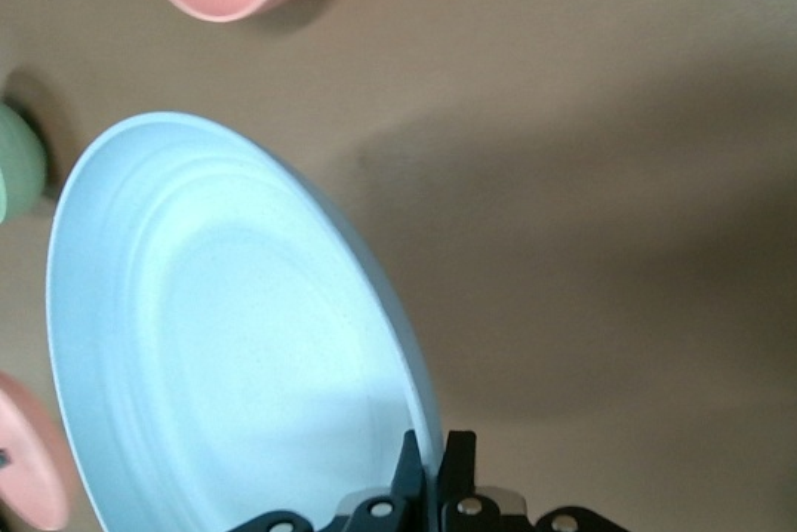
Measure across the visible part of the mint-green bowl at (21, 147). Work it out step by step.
Actual size ≈ 8.9 cm
Edges: (22, 119), (22, 212)
Apparent size = 212 - 119 = 93 px
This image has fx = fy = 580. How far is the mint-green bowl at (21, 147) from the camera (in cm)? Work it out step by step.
Depth = focal length · actual size / apparent size = 580 · 8.9 / 93 = 55.5 cm
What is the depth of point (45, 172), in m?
0.559
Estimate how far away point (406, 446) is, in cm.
14.7
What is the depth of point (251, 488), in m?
0.221
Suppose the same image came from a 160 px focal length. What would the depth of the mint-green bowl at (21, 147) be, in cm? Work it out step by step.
Depth = focal length · actual size / apparent size = 160 · 8.9 / 93 = 15.3 cm
